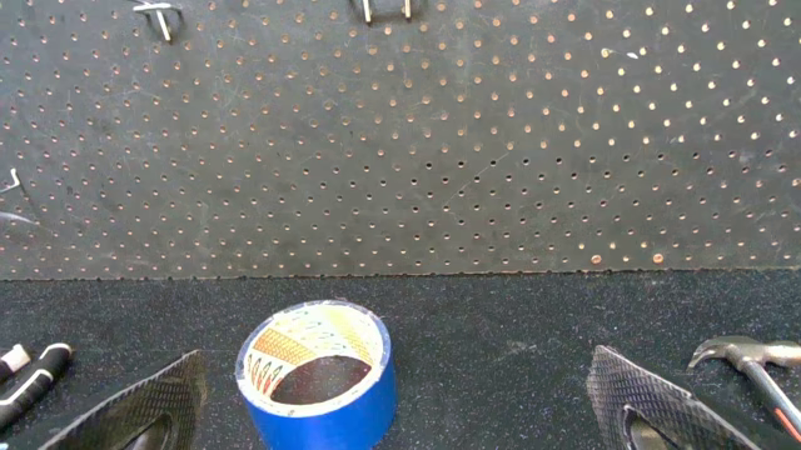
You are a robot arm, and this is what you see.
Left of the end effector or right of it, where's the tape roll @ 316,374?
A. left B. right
A

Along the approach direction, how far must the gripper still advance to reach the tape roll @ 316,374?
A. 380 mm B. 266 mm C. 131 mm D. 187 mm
C

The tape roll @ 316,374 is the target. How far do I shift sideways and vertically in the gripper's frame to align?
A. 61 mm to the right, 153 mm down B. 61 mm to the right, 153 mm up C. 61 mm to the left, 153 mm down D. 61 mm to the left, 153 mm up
C

